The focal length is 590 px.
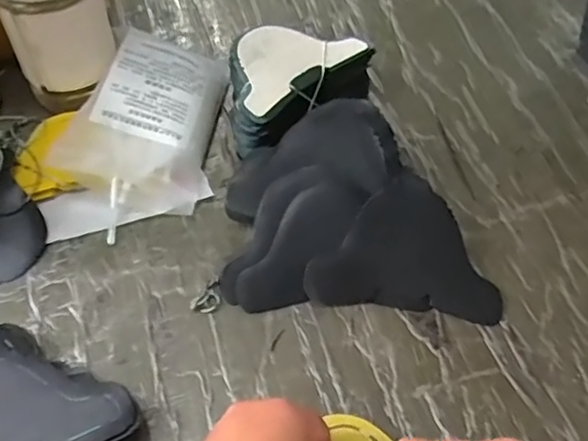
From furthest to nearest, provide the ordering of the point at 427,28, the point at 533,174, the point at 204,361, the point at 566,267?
the point at 427,28 → the point at 533,174 → the point at 566,267 → the point at 204,361

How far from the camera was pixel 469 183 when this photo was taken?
1.605ft

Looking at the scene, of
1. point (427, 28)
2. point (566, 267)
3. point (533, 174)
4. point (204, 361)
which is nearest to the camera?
point (204, 361)

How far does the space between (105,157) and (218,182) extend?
91mm

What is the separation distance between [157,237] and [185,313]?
0.069 metres

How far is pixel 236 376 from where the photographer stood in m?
0.386

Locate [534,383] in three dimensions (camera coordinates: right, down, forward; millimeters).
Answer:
(157, 107, 390)

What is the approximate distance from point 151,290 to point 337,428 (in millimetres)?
161

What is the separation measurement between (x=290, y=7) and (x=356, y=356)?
0.386 meters

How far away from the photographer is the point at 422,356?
0.399 metres

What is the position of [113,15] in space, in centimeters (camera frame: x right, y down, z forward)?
(-18.5, -21.2, 60.3)

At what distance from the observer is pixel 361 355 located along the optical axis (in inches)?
15.71

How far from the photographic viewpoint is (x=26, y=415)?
1.092 ft

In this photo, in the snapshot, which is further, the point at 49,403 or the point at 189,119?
the point at 189,119

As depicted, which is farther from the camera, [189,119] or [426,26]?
[426,26]

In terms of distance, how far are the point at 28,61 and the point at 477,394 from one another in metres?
0.415

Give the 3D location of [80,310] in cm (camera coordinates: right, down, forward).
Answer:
(-15.0, 6.3, 41.0)

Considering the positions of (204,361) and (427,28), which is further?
(427,28)

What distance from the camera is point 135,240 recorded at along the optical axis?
1.460 ft

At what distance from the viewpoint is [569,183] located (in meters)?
0.490

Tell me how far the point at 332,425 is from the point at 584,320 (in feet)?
0.640

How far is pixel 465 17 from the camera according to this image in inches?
24.06

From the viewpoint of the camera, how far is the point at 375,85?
549mm
